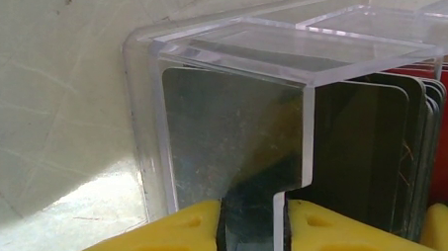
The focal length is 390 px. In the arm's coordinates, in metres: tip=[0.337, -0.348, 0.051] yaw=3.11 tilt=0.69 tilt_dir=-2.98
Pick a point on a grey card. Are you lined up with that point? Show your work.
Grey card: pixel (222, 132)
Going straight down, the gripper lands at: (253, 222)
Gap right in the picture ~ -0.003 m
Gap up in the picture ~ 0.022 m
Picture right, in the arm's axes = (cos(yaw), sin(yaw)) = (cos(3.11), sin(3.11)) = (-1.000, 0.032)
Picture up, in the arm's axes = (-sin(yaw), cos(yaw)) = (-0.032, -1.000)
Move = gap right * picture right + gap up * picture up = -0.003 * (-1.000, 0.032) + 0.022 * (-0.032, -1.000) = (0.002, -0.022) m
Goal = tip + move = (0.337, -0.348) + (0.002, -0.022) = (0.339, -0.370) m
Distance to move = sqrt(0.002**2 + (-0.022)**2) = 0.022 m
Lined up (within 0.02 m)? 0.022 >= 0.02, so no
